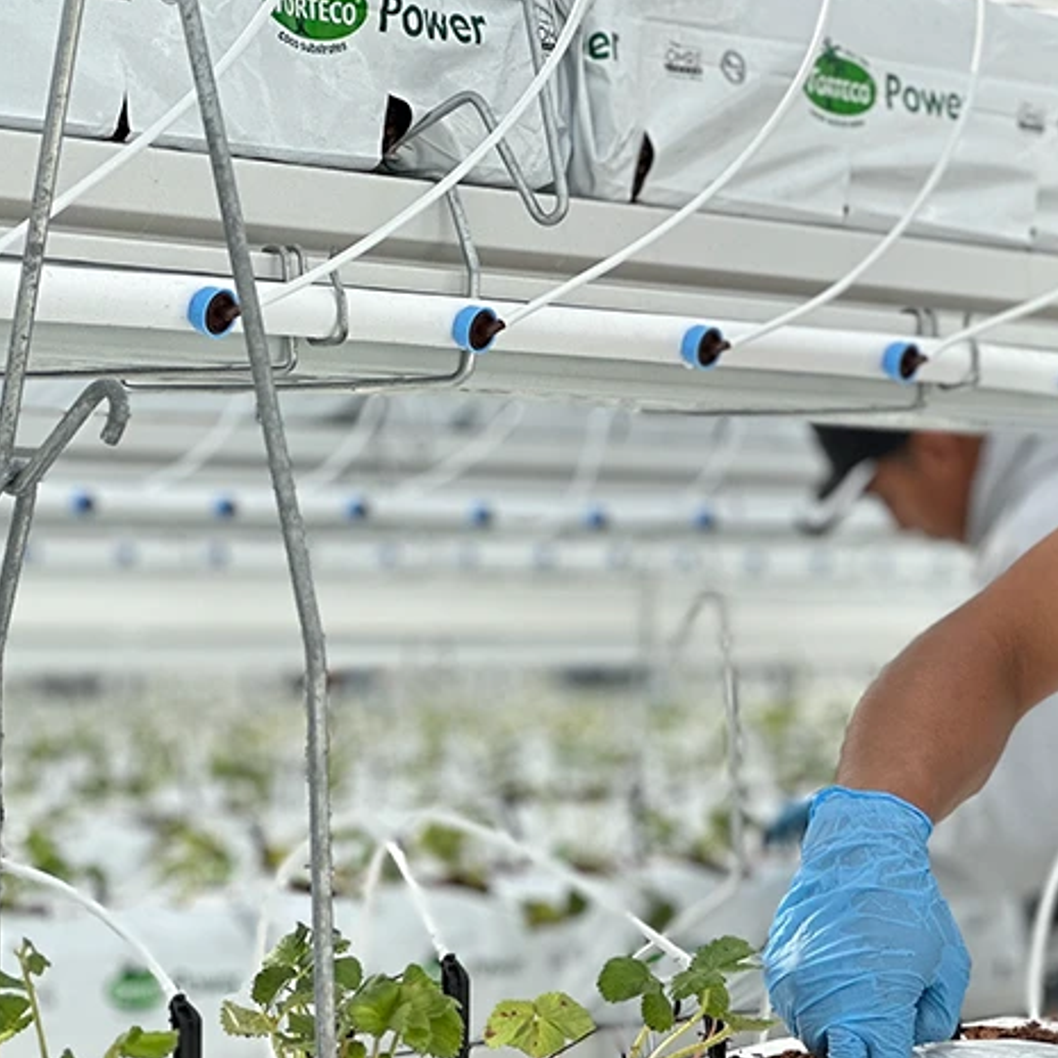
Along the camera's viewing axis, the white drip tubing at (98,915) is 1729 millimeters out.
